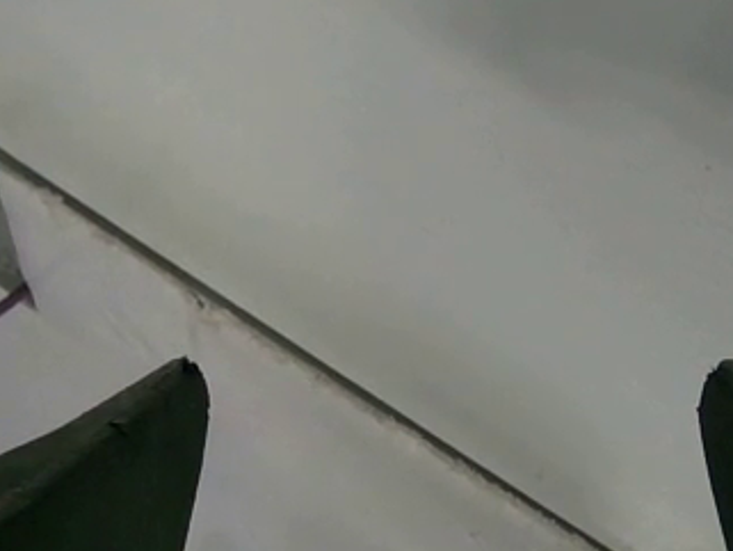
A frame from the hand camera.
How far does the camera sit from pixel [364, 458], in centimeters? 43.2
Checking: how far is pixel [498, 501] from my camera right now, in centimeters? 38.7
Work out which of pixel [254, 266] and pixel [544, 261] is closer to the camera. pixel [544, 261]
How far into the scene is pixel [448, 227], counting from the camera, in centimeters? 29.7
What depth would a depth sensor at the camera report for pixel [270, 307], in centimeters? 40.1
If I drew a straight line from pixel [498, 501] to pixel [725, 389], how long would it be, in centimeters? 26.8
